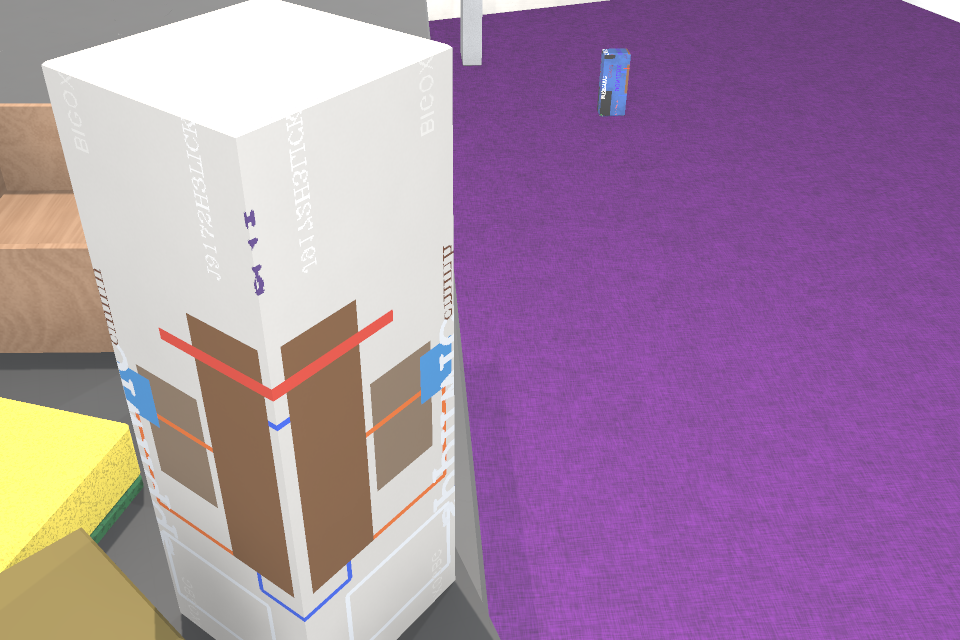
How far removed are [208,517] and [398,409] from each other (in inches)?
2.56

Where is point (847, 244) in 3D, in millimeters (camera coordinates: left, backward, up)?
(-916, -2393, 188)

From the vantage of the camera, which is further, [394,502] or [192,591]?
[192,591]

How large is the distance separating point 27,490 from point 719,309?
1941 mm

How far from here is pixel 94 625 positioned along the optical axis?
259 mm

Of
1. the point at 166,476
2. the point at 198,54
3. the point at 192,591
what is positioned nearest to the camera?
the point at 198,54

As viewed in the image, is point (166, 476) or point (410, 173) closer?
point (410, 173)

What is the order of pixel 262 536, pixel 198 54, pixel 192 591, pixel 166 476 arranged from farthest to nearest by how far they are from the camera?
pixel 192 591, pixel 166 476, pixel 262 536, pixel 198 54

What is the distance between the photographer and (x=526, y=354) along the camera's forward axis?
2.00 m

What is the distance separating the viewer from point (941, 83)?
10.906 feet

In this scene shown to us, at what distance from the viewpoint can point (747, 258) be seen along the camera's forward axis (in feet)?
7.65

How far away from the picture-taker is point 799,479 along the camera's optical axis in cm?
170.0

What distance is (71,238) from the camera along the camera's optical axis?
1.768 feet

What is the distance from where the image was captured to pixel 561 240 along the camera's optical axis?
2393 mm

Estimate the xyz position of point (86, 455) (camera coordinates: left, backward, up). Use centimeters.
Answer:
(14.3, -34.9, -4.9)

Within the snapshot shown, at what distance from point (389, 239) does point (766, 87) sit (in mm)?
3286

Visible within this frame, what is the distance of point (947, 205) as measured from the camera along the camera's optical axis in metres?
2.57

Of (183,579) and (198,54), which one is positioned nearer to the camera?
(198,54)

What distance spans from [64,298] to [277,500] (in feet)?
0.79

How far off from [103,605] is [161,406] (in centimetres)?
5.7

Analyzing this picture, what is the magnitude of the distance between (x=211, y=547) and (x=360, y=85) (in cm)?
15.3

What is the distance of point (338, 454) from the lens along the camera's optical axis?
257 mm

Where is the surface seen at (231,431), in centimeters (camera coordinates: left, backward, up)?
(6.4, -24.7, -2.9)
